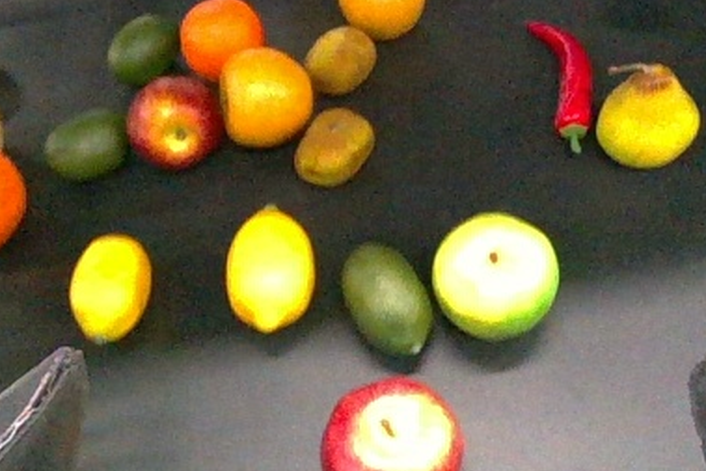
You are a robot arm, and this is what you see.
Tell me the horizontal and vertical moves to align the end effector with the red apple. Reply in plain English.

Relative to where the gripper currently aims, the red apple lies 3.1 centimetres to the right and 25.5 centimetres down.

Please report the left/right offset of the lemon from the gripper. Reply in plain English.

The left/right gap between the gripper fingers and the lemon measures 4.7 centimetres to the left.

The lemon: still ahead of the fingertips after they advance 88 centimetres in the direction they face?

no

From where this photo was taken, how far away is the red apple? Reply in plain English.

The red apple is at a depth of 41.6 centimetres.

